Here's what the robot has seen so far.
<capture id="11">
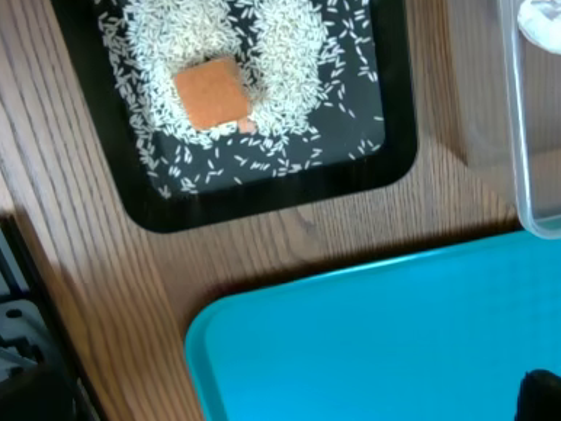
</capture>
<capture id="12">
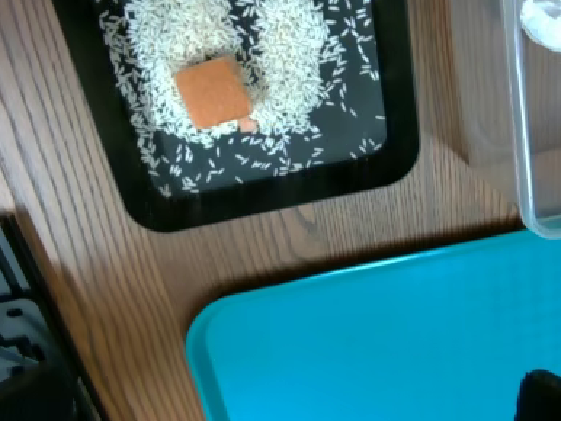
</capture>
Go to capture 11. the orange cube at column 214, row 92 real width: 0.036 m.
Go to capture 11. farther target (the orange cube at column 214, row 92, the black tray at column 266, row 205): The black tray.
